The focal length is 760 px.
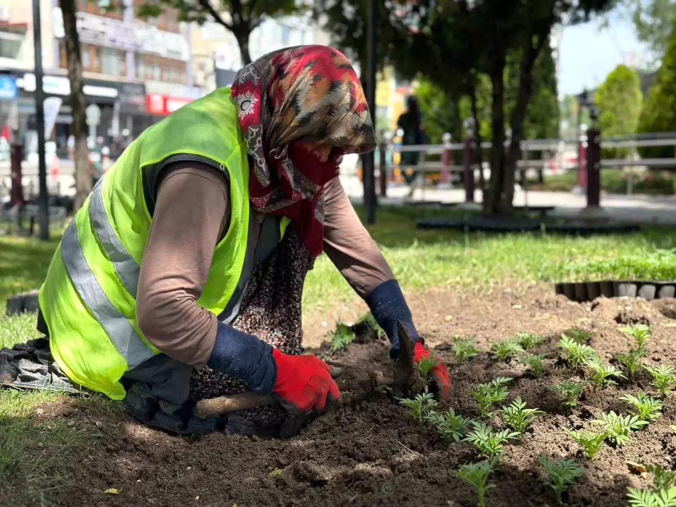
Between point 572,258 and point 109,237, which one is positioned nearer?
point 109,237

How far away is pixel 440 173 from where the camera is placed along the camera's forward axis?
2156cm

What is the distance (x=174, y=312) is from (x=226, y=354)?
221mm

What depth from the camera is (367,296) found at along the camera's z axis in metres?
2.89

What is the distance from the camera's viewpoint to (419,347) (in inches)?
107

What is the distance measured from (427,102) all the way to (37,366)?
20311mm

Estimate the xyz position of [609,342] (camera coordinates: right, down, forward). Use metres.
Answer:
(1.08, 0.35, 3.02)

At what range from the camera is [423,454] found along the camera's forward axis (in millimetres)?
2184

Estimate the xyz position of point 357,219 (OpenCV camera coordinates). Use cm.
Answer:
(8, -13, 292)

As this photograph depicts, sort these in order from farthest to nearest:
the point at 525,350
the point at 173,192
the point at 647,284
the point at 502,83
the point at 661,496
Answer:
1. the point at 502,83
2. the point at 647,284
3. the point at 525,350
4. the point at 173,192
5. the point at 661,496

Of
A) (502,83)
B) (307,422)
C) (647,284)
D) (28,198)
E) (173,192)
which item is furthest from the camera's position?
(28,198)

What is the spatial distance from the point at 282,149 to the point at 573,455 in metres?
1.18

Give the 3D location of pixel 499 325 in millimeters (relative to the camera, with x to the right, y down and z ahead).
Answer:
(775, 346, 3643)

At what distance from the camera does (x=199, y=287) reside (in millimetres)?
2117

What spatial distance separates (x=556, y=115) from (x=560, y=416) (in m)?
19.8

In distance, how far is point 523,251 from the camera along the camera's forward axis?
5688 millimetres

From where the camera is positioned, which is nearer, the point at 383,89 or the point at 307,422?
the point at 307,422

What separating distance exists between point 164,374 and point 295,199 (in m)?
0.68

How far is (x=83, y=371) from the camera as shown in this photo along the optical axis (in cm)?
246

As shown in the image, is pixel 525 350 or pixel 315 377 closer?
pixel 315 377

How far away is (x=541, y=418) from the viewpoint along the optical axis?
2348 mm

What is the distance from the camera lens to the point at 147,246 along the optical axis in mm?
2082

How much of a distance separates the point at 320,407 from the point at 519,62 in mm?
8584
